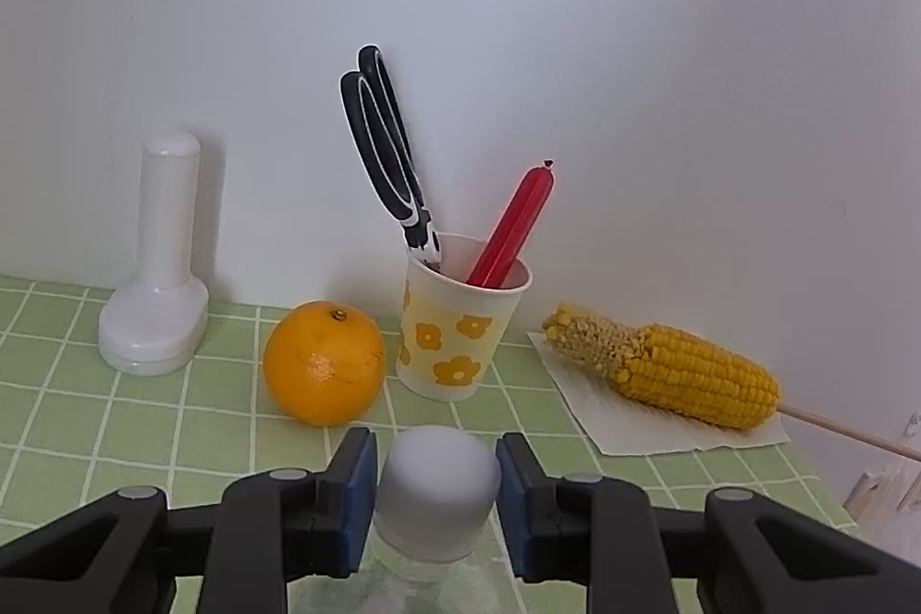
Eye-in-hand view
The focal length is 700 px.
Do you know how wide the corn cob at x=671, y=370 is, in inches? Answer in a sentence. The real-world width of the corn cob at x=671, y=370 is close to 2 in.
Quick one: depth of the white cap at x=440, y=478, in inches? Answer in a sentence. From where the picture was taken, the white cap at x=440, y=478 is about 5 in away.
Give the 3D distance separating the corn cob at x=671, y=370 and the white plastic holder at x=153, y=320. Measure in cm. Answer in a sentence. As the crow flies, the corn cob at x=671, y=370 to the white plastic holder at x=153, y=320 is 31 cm.
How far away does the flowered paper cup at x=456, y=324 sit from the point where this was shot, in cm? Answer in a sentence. Along the camera's viewing axis, the flowered paper cup at x=456, y=324 is 36 cm out.
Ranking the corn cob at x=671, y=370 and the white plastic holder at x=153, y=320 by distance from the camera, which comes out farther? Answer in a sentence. Between the corn cob at x=671, y=370 and the white plastic holder at x=153, y=320, the object deeper in the scene is the corn cob.
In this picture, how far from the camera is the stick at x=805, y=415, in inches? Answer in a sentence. The depth of the stick at x=805, y=415 is 23 in.
